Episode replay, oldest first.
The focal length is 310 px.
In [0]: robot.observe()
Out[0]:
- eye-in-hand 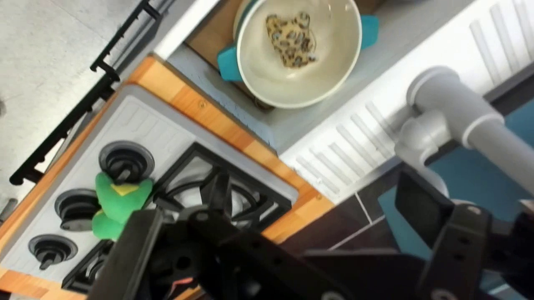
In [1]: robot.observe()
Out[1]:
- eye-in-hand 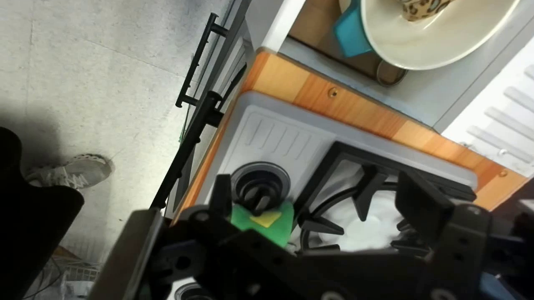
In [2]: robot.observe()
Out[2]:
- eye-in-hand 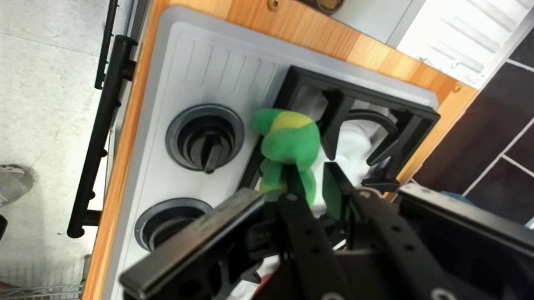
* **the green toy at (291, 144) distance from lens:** 0.152 m.
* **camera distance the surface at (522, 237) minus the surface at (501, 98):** -0.169 m.
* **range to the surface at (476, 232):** 0.102 m.
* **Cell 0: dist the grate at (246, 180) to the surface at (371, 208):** 0.156 m.
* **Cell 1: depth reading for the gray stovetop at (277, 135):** 0.212 m.
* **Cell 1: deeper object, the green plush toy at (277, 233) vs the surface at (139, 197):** The surface at (139, 197).
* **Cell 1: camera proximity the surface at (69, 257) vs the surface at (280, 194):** The surface at (280, 194).
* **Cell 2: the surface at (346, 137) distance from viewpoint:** 0.218 m.
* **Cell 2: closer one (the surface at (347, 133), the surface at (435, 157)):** The surface at (347, 133).
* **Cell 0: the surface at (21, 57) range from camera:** 0.789 m.
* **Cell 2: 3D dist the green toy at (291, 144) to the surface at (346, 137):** 0.079 m.
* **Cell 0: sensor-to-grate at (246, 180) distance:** 0.312 m.
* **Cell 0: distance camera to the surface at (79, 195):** 0.301 m.
